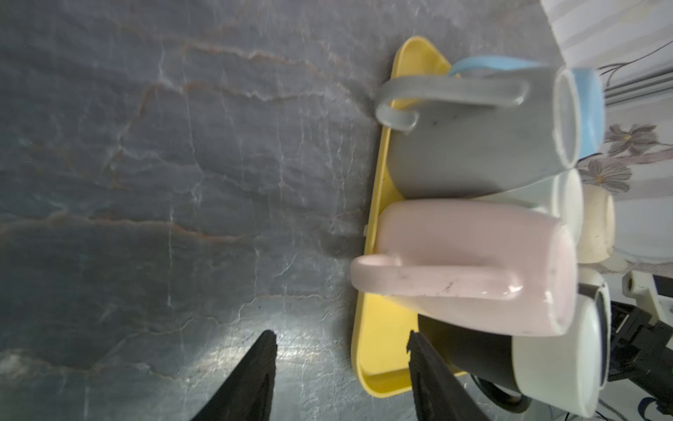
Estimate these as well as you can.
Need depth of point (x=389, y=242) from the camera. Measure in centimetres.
Roughly 15.5 centimetres from the viewpoint.
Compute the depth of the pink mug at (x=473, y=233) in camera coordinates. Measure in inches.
It's roughly 5.0 inches from the lens.
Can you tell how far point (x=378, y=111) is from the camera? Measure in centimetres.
That's 16.3 centimetres.
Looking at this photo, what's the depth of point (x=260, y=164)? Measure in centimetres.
I'd estimate 13.5 centimetres.
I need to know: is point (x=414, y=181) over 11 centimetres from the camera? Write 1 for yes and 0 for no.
1
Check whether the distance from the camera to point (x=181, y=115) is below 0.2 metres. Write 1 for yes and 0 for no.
1
